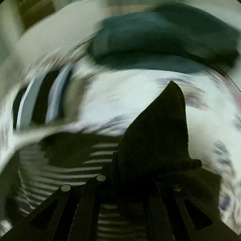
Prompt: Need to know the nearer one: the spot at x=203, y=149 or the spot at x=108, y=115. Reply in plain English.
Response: The spot at x=203, y=149, by the look of it.

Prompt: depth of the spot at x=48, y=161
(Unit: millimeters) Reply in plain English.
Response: Approximately 148 mm.

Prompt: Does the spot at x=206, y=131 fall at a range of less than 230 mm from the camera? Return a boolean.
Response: true

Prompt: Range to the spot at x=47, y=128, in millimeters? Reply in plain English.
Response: It's roughly 190 mm from the lens.

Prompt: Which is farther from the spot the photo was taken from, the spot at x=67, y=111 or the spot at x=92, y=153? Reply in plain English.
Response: The spot at x=67, y=111, by depth.

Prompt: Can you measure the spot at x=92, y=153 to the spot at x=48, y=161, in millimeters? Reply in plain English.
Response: ~78 mm

